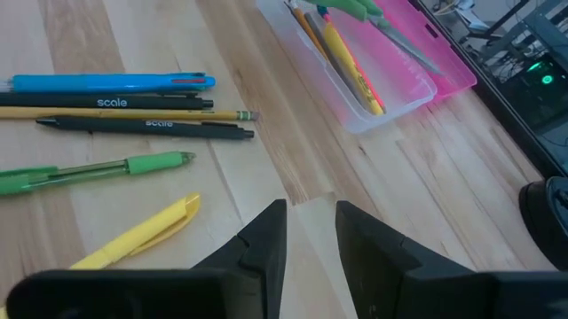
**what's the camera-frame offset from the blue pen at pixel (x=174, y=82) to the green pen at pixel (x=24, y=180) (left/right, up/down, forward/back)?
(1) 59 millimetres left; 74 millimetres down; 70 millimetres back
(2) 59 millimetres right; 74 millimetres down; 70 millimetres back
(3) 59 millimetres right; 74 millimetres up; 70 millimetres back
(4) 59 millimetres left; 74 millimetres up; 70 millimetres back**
(1) 59 millimetres left; 74 millimetres down; 70 millimetres back

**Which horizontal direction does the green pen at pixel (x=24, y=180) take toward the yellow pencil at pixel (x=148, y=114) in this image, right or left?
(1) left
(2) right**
(2) right

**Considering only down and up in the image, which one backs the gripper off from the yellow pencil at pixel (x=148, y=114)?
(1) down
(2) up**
(1) down

